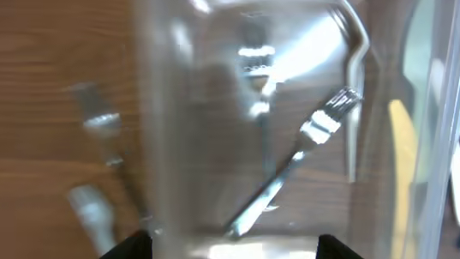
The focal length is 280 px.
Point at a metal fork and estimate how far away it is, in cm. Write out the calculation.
Pixel: (321, 125)
Opposite edges: (226, 233), (353, 89)
Apparent size = √((353 − 226)² + (233 − 89)²) = 192 px
Real size ≈ 19.5 cm
Depth = focal length × real size ÷ apparent size = 280 × 19.5 ÷ 192 = 28.4 cm
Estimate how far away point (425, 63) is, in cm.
25.2
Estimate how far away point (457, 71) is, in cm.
25.8
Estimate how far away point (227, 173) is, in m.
0.286
